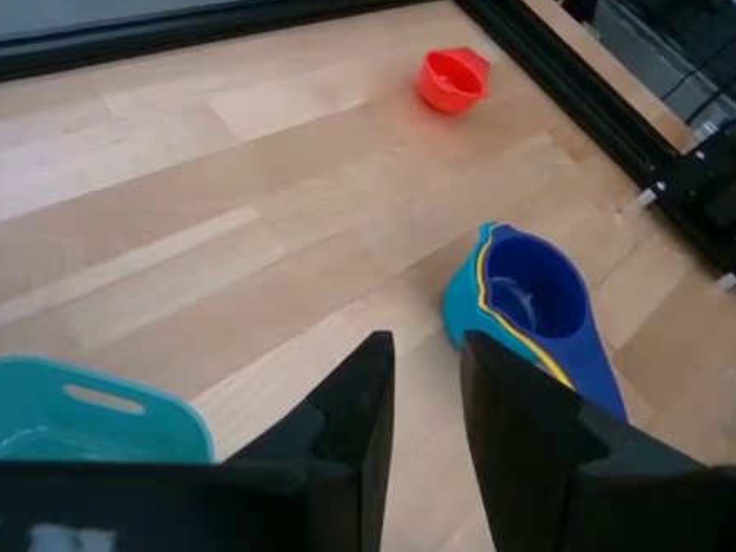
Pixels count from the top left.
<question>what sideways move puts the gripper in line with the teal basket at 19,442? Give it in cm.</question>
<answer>left by 17 centimetres</answer>
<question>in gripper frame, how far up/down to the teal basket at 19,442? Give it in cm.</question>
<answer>down by 10 centimetres</answer>
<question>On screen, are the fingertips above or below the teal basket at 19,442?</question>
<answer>above</answer>
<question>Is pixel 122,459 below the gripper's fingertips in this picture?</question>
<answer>yes</answer>
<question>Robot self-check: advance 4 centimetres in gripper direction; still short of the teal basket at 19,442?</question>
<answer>yes</answer>
